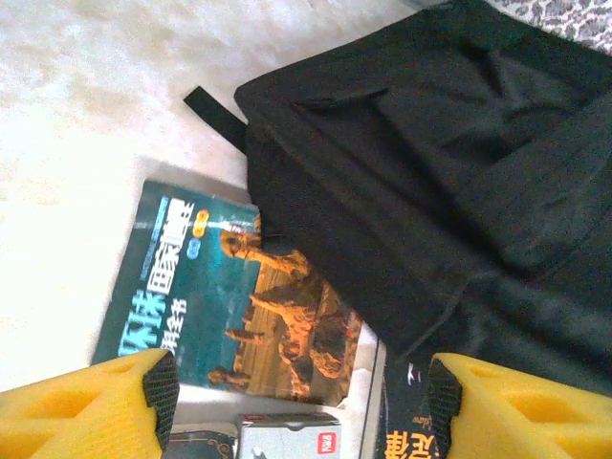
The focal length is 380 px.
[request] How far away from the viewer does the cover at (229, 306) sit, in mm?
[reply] Approximately 324 mm.
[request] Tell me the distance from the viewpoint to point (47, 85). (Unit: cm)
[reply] The depth is 31.2 cm.
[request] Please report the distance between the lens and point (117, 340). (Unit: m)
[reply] The depth is 0.291 m.
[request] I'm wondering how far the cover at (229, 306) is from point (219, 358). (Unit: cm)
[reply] Roughly 4.3 cm.
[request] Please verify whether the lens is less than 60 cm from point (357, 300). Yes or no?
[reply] Yes.
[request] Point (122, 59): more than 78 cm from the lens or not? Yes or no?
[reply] No.
